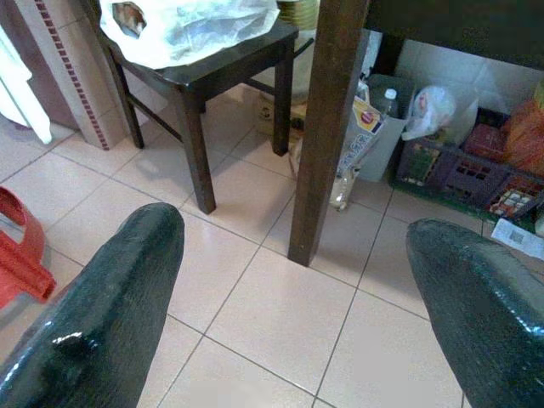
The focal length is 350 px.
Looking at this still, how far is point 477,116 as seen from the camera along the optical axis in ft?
3.487

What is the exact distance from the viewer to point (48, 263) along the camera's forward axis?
2.892 ft

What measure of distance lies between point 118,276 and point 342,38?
47.2cm

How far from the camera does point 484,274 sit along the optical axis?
68 millimetres

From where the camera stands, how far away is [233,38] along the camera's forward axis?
0.809 m

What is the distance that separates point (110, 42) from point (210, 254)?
584 mm

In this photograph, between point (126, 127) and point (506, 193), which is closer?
point (506, 193)

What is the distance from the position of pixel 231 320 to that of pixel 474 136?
811 mm

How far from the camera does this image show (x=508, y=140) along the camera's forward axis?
923 mm

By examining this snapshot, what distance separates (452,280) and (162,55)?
30.25 inches

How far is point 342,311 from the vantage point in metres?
0.844

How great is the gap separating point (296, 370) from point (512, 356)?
775mm

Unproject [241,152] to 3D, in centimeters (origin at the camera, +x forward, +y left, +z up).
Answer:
(118.3, 12.1, 16.7)

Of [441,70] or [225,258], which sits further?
[441,70]

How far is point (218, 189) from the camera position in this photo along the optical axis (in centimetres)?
106.8

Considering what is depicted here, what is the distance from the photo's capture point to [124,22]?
26.75 inches

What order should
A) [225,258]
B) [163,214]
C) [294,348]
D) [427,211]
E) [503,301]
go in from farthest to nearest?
[427,211]
[225,258]
[294,348]
[163,214]
[503,301]

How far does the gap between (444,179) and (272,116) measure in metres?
0.583

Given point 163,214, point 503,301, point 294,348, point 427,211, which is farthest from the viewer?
point 427,211

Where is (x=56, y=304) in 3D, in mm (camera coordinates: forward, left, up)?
(60, 39, -18)

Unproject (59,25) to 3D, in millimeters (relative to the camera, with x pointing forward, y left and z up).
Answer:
(866, 547, 441)

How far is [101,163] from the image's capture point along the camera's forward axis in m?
1.116

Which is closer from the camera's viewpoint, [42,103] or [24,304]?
[24,304]
